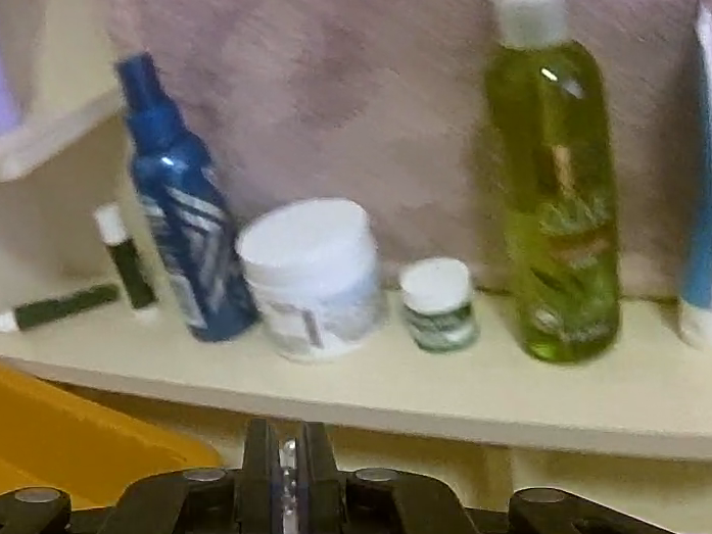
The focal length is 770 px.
1. Camera's view: is leftward or rightward the way to push the green bottle at pixel x=542, y=83 so it ends up touching the blue spray bottle at pixel x=174, y=180?
Leftward.
2. Would shifting the blue spray bottle at pixel x=174, y=180 to the left, in the camera's view, reduce its clearance from the green bottle at pixel x=542, y=83?
No.
